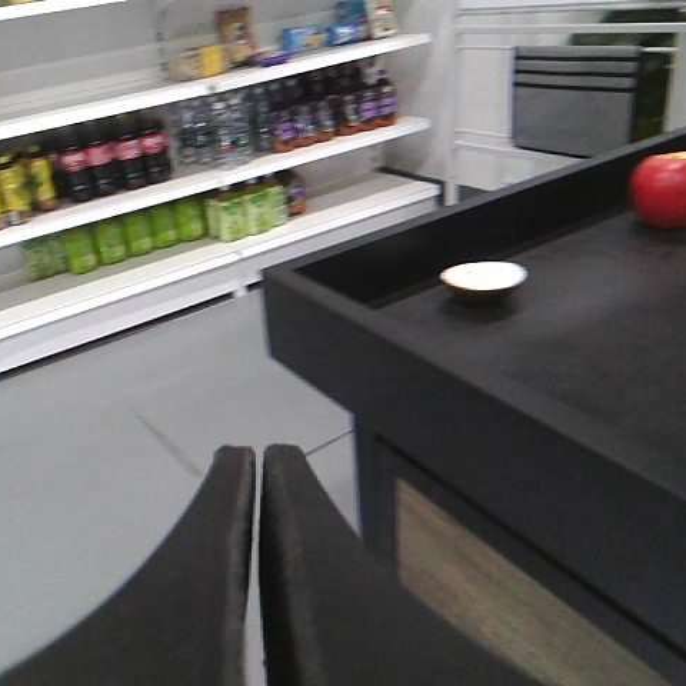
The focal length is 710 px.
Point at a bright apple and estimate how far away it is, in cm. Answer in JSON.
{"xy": [670, 185], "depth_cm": 80.6}
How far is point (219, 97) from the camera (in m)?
2.504
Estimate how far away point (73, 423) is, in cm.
197.7
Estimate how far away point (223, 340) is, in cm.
229.8
